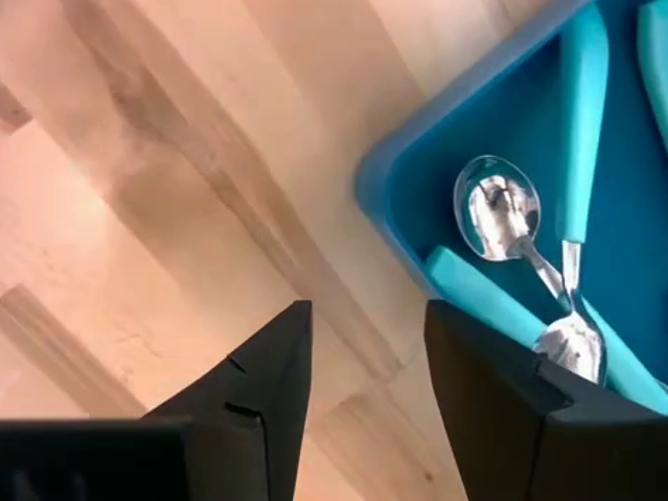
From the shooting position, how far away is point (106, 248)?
0.182 meters

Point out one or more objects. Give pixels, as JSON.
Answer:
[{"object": "teal bin", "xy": [384, 179]}]

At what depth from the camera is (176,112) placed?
17.8 centimetres

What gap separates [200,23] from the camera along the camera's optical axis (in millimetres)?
173

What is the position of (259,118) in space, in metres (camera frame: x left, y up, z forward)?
(0.030, 0.053, 0.186)

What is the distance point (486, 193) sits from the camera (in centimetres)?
18.6

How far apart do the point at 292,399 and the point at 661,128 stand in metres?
0.232

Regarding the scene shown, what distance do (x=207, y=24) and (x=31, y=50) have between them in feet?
0.204

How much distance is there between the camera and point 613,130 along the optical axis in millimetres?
222

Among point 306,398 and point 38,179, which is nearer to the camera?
point 306,398

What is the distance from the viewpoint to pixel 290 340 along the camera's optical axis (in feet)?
0.268

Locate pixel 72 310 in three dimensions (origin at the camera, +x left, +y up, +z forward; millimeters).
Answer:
(104, -24, 184)

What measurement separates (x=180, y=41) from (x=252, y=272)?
0.094 meters

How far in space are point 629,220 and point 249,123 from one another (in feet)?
0.642

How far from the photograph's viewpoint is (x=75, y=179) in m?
0.174

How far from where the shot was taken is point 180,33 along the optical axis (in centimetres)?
17.3

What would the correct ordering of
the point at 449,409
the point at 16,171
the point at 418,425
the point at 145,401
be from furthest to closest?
the point at 418,425 > the point at 145,401 > the point at 16,171 > the point at 449,409

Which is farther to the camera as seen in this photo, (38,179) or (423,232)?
(423,232)
